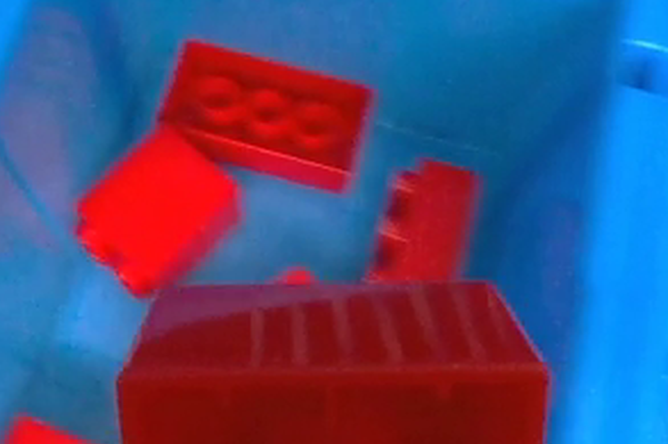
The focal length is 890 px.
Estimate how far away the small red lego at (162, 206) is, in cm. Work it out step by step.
True size ≈ 4.3 cm
Edge pixels: (107, 262), (209, 161)
Apparent size = √((209 - 107)² + (262 - 161)²) = 144 px
Distance = focal length × true size / apparent size = 890 × 4.3 / 144 = 26.6 cm
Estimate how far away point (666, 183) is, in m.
0.19
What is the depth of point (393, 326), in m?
0.07
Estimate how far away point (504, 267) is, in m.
0.26
